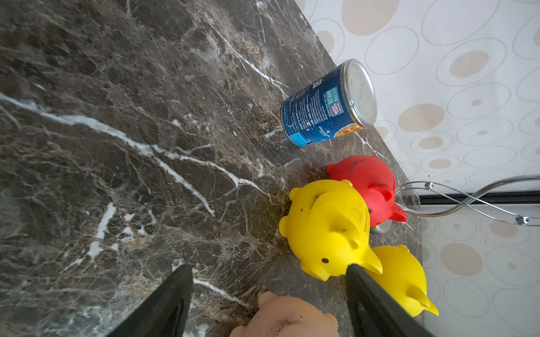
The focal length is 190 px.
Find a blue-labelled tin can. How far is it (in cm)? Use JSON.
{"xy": [327, 104], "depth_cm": 24.1}
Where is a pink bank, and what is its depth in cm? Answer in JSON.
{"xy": [286, 318], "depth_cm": 17.7}
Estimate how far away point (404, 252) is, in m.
0.360
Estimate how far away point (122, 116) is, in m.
0.169
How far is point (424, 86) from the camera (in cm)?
47.7
